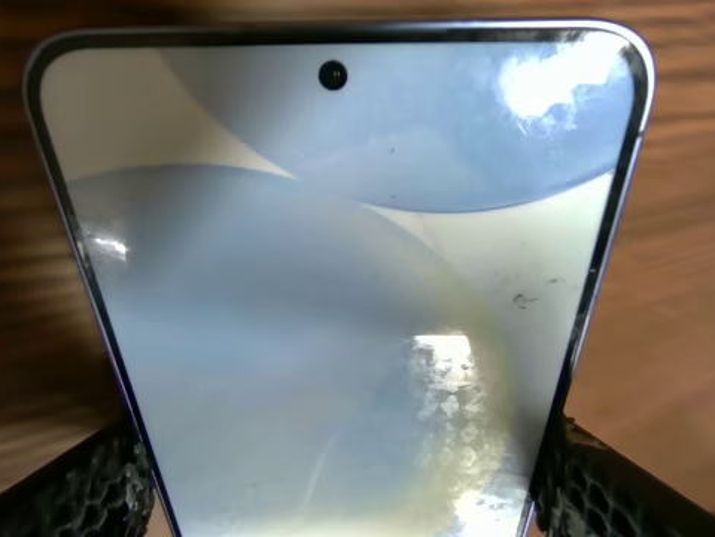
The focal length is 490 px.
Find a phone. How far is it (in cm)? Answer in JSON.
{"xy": [340, 187], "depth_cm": 6.6}
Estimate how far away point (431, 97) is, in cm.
6.1
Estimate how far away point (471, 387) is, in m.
0.083
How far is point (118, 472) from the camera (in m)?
0.080
